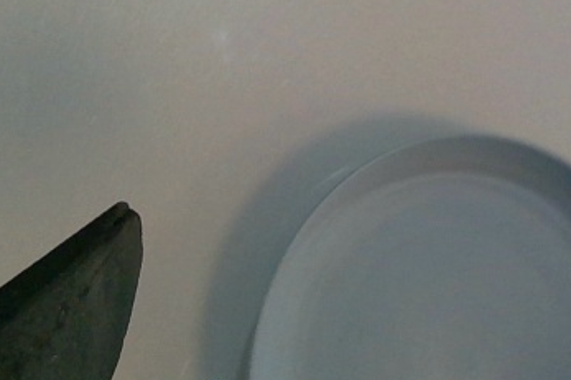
<question>Quick one: lateral offset from the jaws to the plate at (464, 316)? Tell me briefly.</question>
<answer>Probably 44 mm right.</answer>
<question>How far does the arm still need to advance before the fingertips are even with the plate at (464, 316)? Tell me briefly.</question>
<answer>130 mm ahead.</answer>
